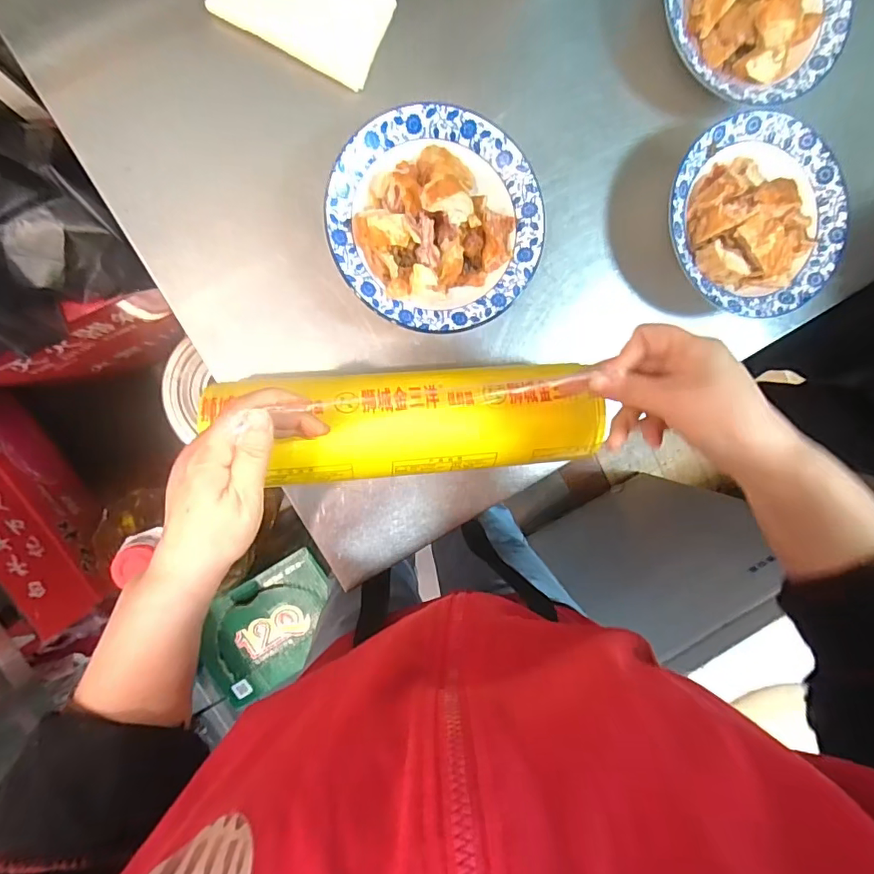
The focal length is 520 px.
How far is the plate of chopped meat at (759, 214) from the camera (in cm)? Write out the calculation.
Opposite edges: (759, 109), (759, 318)
Physical size ≈ 18.5 cm
Size in pixels = 318 − 109 = 209 px
Depth = focal length × physical size ÷ size in pixels = 520 × 18.5 ÷ 209 = 46.0 cm
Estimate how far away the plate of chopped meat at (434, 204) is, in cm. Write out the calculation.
Opposite edges: (434, 102), (434, 333)
Physical size ≈ 19.2 cm
Size in pixels = 333 − 102 = 231 px
Depth = focal length × physical size ÷ size in pixels = 520 × 19.2 ÷ 231 = 43.2 cm
